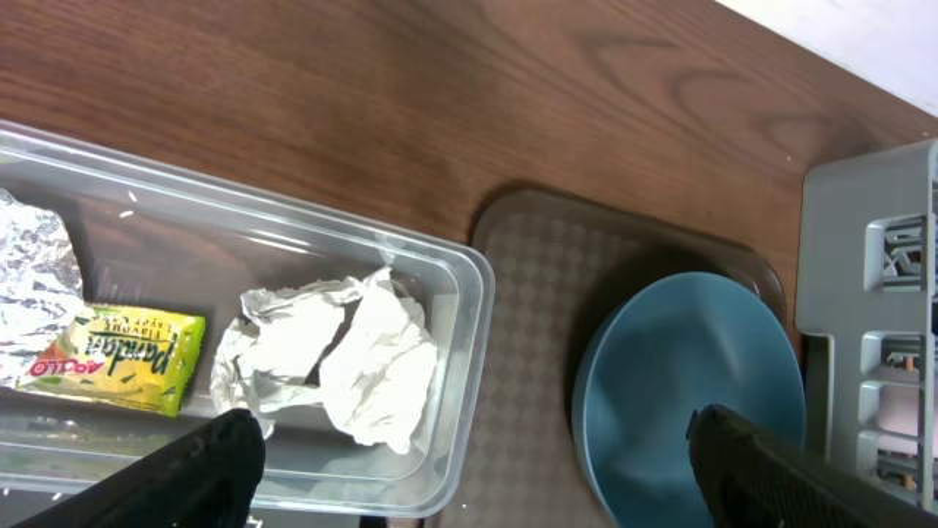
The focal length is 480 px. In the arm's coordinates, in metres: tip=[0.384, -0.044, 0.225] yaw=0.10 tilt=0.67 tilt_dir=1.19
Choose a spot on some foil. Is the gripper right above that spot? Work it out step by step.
Foil: pixel (40, 273)
Spot straight below the gripper: (352, 361)
Offset right in the picture ≈ -0.162 m
Offset up in the picture ≈ 0.046 m
Picture right, in the arm's axes = (cos(yaw), sin(yaw)) = (cos(0.10), sin(0.10)) = (0.995, 0.100)
Picture up, in the arm's axes = (-sin(yaw), cos(yaw)) = (-0.100, 0.995)
Move = offset right · picture right + offset up · picture up = -0.162 · (0.995, 0.100) + 0.046 · (-0.100, 0.995) = (-0.166, 0.030) m
Goal = tip + move = (0.384, -0.044) + (-0.166, 0.030) = (0.218, -0.014) m
Length of the move = √((-0.166)² + 0.030²) = 0.169 m
Lined up (within 0.02 m)? 0.169 ≥ 0.02, so no
